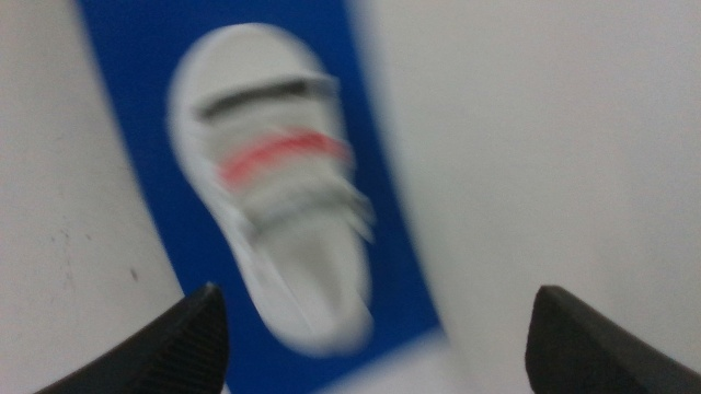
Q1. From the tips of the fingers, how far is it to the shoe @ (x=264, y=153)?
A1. roughly 96 mm

